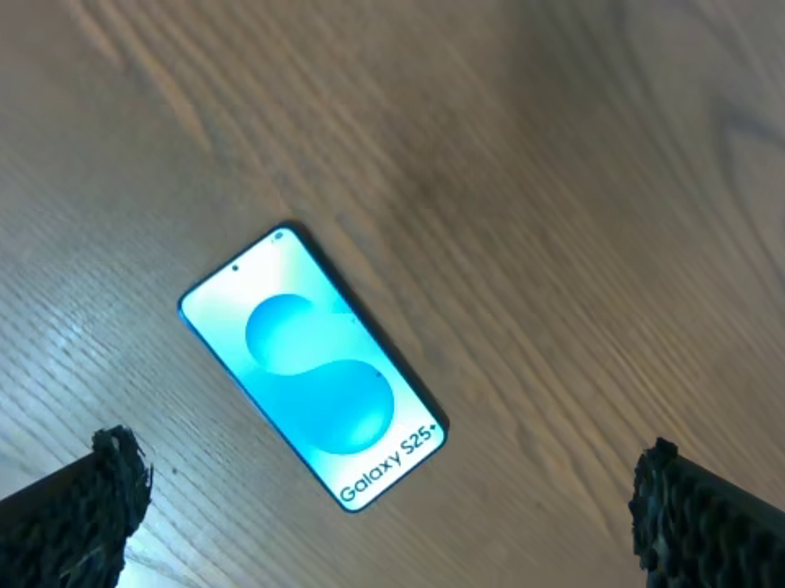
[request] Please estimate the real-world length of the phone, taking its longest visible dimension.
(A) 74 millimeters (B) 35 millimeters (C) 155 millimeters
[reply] C
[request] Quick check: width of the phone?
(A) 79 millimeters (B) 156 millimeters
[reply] A
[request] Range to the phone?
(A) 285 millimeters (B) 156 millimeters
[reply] A
